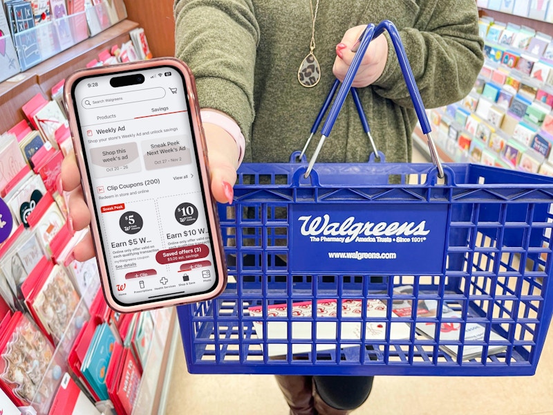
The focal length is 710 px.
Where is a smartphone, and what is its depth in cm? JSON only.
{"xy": [146, 182], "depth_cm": 46.8}
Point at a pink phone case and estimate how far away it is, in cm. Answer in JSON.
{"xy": [202, 168], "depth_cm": 46.0}
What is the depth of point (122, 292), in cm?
48.2
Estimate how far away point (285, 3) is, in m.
0.622
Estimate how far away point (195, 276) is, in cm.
48.7
